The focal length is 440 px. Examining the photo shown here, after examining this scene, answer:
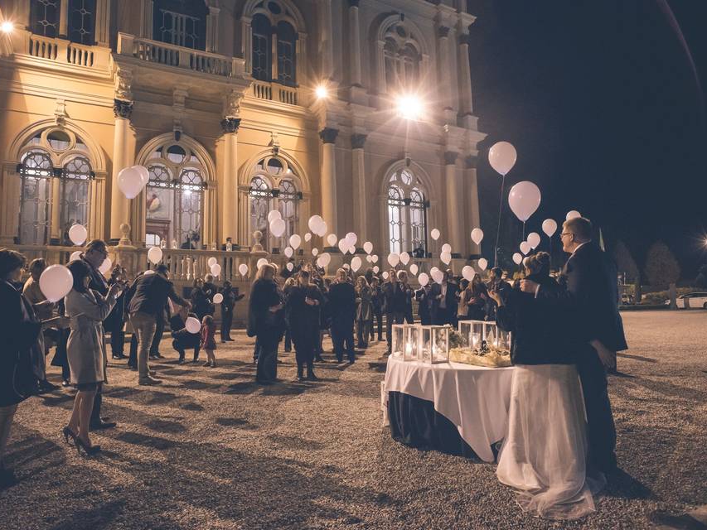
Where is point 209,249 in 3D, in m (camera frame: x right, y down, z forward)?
(-4.99, -0.53, 15.16)

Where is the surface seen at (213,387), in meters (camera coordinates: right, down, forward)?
(-2.08, 1.81, 6.52)

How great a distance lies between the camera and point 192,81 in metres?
14.9

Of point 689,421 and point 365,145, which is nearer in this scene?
point 689,421

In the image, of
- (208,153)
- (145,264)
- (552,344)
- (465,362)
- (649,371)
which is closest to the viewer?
(552,344)

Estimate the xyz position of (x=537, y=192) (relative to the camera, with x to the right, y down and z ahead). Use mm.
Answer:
(2410, -953, 5925)

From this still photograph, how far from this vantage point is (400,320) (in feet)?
33.6

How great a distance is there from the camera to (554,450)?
3217 millimetres

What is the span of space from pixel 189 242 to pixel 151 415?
11.3 meters

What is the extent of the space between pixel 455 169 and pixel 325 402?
56.9 feet

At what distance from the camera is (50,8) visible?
14.3 meters

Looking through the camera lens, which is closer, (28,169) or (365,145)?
(28,169)

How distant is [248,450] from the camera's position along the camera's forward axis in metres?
3.97

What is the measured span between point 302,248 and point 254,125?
5.06 meters

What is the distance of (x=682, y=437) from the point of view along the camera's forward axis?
4244 mm

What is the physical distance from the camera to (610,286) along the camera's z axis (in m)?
3.64

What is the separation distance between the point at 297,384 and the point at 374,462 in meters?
3.26

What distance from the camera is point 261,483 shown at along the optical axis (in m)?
3.26

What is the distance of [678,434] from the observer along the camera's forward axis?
4.34 meters

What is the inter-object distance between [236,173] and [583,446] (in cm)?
1472

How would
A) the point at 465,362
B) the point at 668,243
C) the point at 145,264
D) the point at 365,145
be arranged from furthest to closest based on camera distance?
the point at 668,243 > the point at 365,145 > the point at 145,264 > the point at 465,362

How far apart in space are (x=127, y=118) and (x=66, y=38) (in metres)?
3.49

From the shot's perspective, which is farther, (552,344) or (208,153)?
(208,153)
